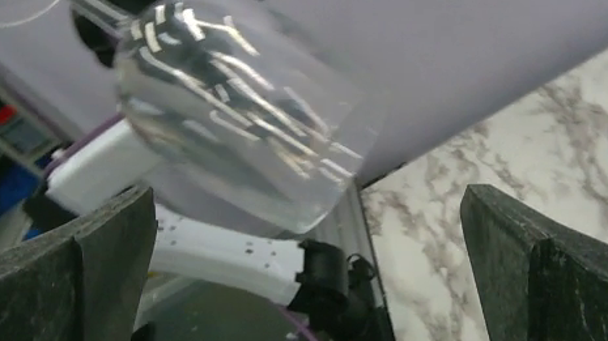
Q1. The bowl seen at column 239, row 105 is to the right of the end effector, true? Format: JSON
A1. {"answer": false}

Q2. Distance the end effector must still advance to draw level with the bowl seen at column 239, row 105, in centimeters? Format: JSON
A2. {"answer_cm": 2.8}

